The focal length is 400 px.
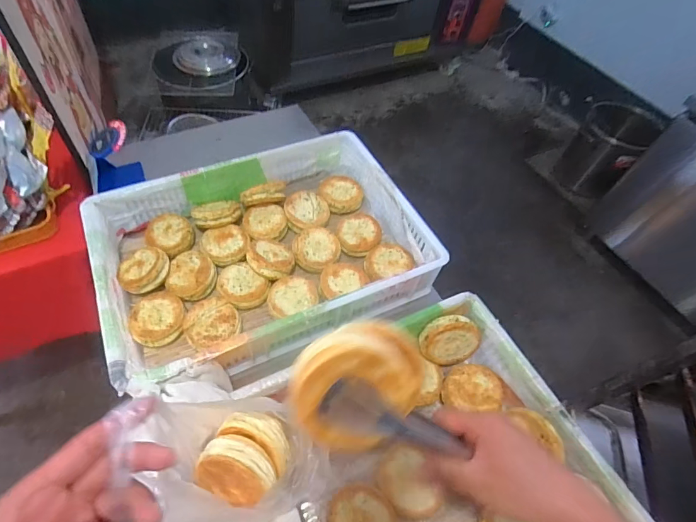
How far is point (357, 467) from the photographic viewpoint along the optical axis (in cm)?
64.1

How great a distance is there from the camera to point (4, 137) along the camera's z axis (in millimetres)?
929

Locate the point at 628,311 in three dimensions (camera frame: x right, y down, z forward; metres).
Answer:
(1.228, 0.223, 1.860)

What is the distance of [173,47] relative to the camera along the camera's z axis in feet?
5.911

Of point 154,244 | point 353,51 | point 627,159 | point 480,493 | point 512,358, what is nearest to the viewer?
point 480,493

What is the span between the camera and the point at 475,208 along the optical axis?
215.5 cm

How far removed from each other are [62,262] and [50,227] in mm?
180

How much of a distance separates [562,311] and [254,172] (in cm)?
154.9

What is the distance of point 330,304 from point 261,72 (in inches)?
77.95

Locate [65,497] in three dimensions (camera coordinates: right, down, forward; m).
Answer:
(-0.182, 0.152, 0.244)

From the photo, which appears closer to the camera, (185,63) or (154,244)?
(154,244)

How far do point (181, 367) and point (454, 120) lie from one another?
234.3 centimetres

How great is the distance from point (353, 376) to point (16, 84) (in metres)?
1.238

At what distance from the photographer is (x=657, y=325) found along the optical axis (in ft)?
5.762

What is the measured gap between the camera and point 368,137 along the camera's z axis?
2498mm

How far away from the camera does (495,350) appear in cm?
68.6

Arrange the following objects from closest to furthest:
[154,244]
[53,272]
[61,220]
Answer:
[154,244] < [61,220] < [53,272]

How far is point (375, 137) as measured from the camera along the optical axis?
2.500 m

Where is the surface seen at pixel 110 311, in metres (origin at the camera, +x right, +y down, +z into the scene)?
(-0.387, 0.081, 0.621)

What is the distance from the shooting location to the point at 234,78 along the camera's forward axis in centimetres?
189.0

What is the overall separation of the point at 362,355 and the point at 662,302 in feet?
6.887

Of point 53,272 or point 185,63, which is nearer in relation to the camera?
point 53,272

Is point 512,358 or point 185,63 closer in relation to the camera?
point 512,358
